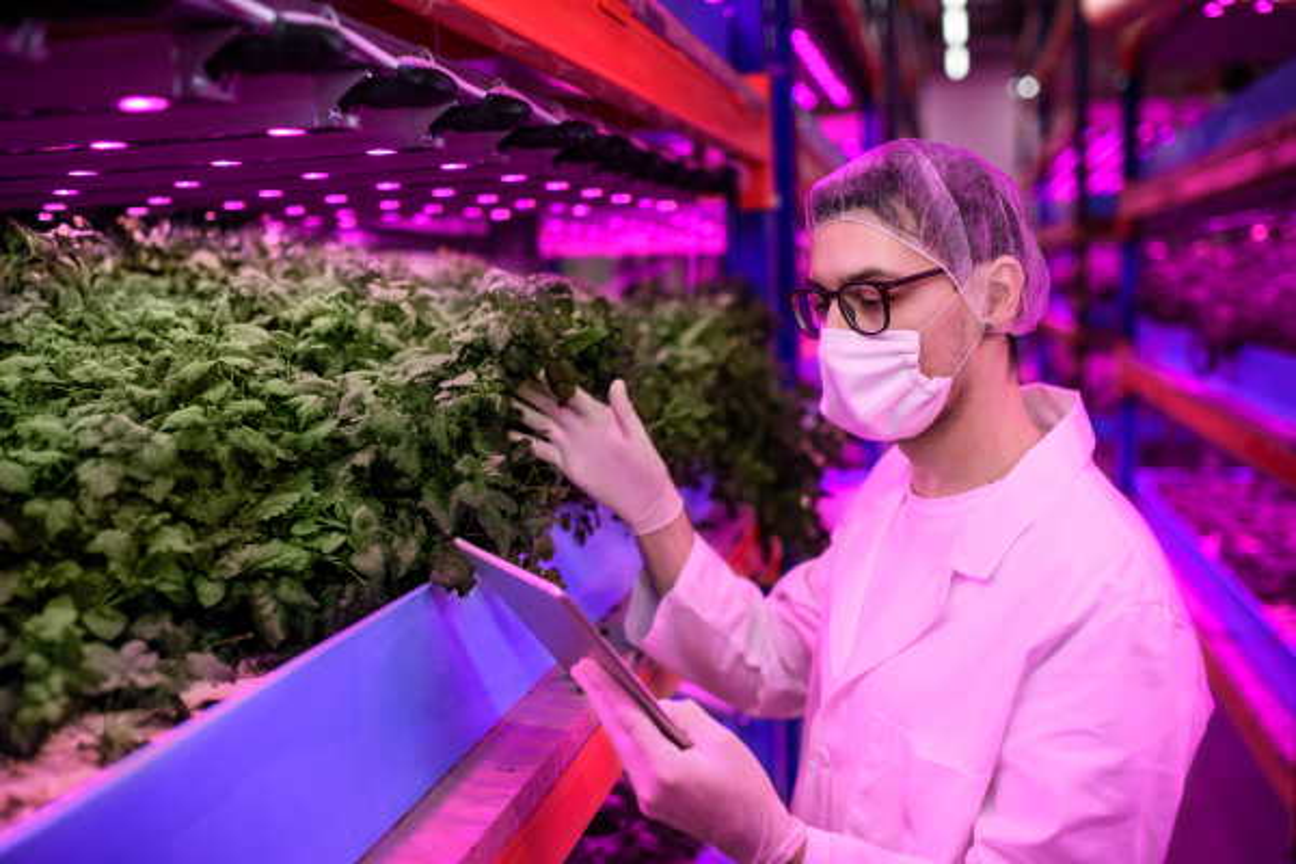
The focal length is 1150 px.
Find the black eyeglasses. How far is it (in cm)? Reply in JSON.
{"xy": [852, 303], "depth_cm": 106.8}
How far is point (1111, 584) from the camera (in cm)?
95.3
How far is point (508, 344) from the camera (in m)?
0.964
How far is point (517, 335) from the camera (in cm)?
96.5
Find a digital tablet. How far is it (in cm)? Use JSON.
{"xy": [564, 629], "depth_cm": 82.5}
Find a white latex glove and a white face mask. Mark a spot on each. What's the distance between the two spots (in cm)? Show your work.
White latex glove: pixel (603, 454), depth ≈ 110.1 cm
White face mask: pixel (880, 383), depth ≈ 105.4 cm
Gap across the image ≈ 26.5 cm
Depth gap = 110.1 - 105.4 = 4.7 cm
Distance = sqrt(gap across the image^2 + depth gap^2) = sqrt(26.5^2 + 4.7^2) = 26.9 cm
